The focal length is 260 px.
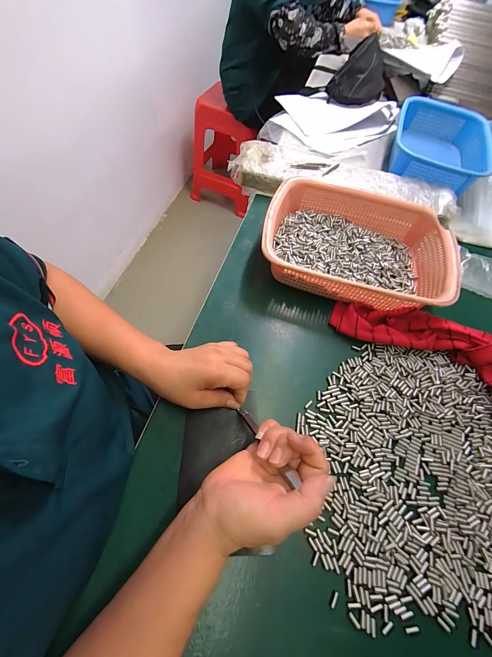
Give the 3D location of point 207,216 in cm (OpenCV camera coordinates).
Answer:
(-22.7, -65.4, 152.5)

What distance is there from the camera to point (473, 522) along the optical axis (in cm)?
29.9

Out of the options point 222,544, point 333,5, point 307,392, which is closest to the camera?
point 222,544

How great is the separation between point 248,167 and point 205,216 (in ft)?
3.565

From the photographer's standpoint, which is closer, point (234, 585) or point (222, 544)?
point (222, 544)

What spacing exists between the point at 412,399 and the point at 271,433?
0.230m

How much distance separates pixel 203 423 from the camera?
33.5 centimetres

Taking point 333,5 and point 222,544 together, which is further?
point 333,5

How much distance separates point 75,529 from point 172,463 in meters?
0.123

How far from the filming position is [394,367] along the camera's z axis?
1.261 feet

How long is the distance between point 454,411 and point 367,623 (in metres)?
0.263

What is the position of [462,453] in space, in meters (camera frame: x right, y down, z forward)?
(0.278, 0.161, 0.337)

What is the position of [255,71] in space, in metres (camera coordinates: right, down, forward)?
(0.038, -0.993, 1.014)

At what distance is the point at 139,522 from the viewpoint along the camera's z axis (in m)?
0.278

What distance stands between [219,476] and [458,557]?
0.927 feet

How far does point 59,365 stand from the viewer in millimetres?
220

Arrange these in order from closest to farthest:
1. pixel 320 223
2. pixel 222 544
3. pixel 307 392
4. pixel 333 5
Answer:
pixel 222 544
pixel 307 392
pixel 320 223
pixel 333 5

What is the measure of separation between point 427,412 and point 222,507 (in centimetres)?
30.4

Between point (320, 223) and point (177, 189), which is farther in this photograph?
point (177, 189)

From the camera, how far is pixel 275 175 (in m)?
0.526

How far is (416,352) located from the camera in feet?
1.319

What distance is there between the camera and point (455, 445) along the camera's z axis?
1.115 feet

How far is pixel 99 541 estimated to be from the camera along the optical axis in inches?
8.97
